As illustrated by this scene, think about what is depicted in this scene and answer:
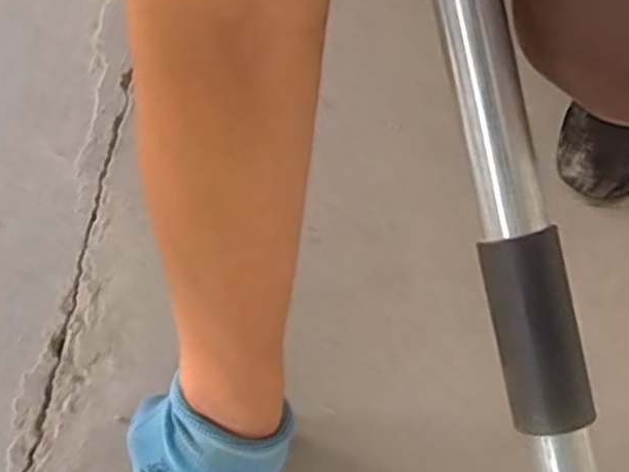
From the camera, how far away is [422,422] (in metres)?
0.511

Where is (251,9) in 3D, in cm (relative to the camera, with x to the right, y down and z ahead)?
(-2.4, -8.5, 28.2)

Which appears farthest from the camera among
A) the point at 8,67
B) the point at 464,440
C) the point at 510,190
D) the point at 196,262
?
the point at 8,67

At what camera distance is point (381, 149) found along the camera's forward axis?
0.590m

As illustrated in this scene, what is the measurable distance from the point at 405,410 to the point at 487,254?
277 mm

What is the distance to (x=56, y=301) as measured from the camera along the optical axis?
21.65 inches

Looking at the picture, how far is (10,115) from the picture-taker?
61.8cm

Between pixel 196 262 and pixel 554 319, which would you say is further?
pixel 196 262

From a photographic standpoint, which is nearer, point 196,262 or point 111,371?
point 196,262

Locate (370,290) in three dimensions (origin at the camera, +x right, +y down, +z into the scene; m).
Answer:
(0.043, 0.042, 0.559)

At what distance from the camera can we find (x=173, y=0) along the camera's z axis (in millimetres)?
276

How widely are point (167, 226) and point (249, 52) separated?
0.086 m

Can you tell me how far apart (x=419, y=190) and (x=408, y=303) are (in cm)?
9.2

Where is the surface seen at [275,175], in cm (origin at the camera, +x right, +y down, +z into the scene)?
(-1.7, -2.6, 32.5)

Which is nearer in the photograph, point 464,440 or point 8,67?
point 464,440

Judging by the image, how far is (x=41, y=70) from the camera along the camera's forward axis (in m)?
0.629

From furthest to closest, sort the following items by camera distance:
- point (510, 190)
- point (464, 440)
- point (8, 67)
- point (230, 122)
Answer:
point (8, 67), point (464, 440), point (230, 122), point (510, 190)

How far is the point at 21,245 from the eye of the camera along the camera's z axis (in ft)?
1.855

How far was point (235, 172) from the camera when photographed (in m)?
0.314

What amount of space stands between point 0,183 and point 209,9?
0.383 m

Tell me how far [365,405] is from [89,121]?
12.70 inches

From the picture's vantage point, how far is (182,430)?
1.327ft

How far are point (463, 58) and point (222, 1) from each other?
0.091m
